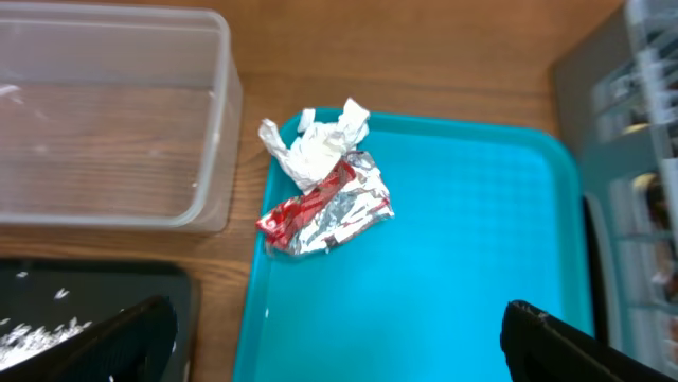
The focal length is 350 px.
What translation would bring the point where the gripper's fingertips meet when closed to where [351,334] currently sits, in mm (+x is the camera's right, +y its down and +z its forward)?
(11, 95, 214)

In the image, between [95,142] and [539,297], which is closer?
[539,297]

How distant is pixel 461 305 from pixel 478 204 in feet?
0.325

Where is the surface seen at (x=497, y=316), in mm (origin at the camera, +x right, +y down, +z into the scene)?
(144, 114, 313)

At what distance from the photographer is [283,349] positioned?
306 mm

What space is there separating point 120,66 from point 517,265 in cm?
43.7

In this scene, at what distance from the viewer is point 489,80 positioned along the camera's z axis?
38.9 centimetres

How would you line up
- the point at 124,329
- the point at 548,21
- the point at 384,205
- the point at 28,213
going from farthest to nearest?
the point at 548,21
the point at 28,213
the point at 384,205
the point at 124,329

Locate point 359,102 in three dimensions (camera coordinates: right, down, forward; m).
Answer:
(0.022, -0.098, 0.379)

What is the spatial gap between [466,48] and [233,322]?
0.388 meters

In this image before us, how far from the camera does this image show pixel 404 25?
41.0 cm

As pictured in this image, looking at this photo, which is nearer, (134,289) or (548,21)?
(134,289)

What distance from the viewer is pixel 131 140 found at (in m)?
0.364

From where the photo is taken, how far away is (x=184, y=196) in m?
0.347

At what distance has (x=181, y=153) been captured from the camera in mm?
361

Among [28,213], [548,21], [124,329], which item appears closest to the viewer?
[124,329]

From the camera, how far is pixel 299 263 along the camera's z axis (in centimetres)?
32.7

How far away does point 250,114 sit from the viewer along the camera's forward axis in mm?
375

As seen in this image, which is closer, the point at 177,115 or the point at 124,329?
the point at 124,329

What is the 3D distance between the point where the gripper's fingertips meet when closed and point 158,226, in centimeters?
20.1

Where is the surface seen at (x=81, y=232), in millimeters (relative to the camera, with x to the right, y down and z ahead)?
(-255, 40, 336)

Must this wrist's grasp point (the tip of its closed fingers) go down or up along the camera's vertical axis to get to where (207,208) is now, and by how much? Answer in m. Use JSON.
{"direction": "up", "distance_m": 0.021}

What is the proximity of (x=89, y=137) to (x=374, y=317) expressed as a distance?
349mm

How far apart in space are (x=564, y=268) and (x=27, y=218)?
44.9 centimetres

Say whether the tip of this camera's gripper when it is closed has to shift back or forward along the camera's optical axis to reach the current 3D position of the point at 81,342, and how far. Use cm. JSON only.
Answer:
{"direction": "back", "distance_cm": 3.0}

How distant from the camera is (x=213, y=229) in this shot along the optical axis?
32.5 centimetres

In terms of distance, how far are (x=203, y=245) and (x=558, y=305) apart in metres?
0.340
